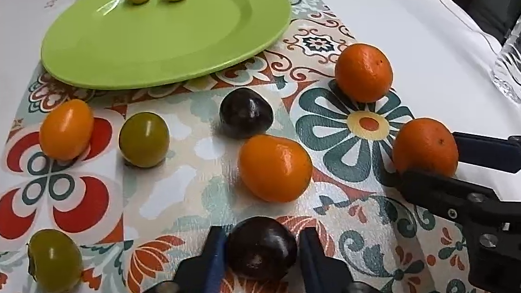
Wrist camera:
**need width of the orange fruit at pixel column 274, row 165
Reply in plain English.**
The span of the orange fruit at pixel column 274, row 165 from edge to edge is 0.033m.

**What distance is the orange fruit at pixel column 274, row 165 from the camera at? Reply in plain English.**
The orange fruit at pixel column 274, row 165 is at a depth of 0.123m.

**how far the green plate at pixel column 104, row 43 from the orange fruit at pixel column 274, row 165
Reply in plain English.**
Taking depth into account, the green plate at pixel column 104, row 43 and the orange fruit at pixel column 274, row 165 are 0.183m apart.

